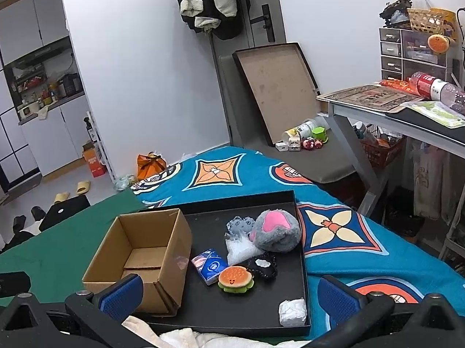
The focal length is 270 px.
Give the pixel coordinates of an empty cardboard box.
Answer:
(x=142, y=259)
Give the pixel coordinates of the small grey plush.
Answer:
(x=239, y=224)
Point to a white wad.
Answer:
(x=292, y=312)
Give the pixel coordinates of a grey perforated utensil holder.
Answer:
can't see any grey perforated utensil holder
